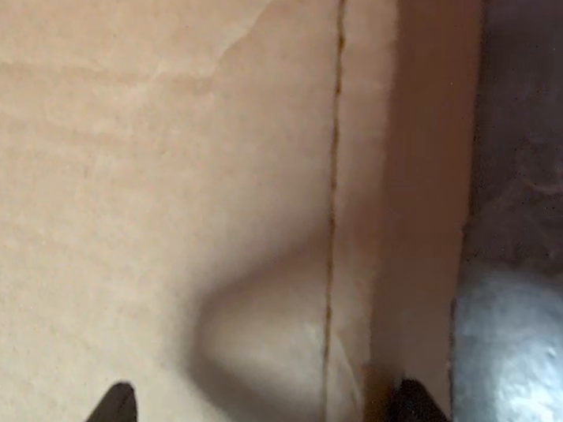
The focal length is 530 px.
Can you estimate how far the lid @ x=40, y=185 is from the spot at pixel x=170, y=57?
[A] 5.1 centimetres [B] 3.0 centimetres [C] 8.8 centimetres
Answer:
A
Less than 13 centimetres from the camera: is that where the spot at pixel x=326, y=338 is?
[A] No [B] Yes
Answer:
B
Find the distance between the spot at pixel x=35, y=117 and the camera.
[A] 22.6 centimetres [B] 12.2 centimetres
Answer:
B
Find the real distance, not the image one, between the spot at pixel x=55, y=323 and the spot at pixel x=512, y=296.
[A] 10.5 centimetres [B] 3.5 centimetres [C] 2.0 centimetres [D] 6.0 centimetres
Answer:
A
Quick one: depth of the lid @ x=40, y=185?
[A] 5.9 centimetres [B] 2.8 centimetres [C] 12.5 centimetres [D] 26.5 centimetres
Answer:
C
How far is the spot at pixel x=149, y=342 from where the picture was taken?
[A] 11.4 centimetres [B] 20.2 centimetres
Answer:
A
